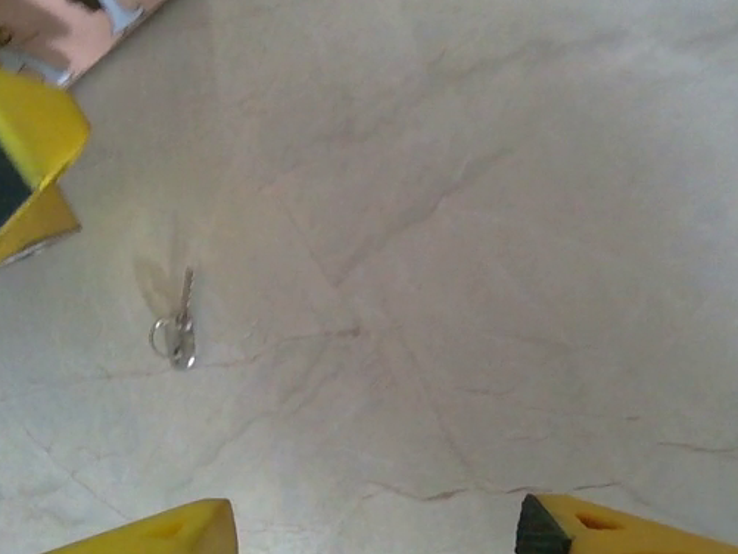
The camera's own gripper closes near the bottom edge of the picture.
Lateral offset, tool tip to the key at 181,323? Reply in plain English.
I'd say 2.6 in to the left.

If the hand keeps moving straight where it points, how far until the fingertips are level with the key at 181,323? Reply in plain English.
4.2 in from the fingertips.

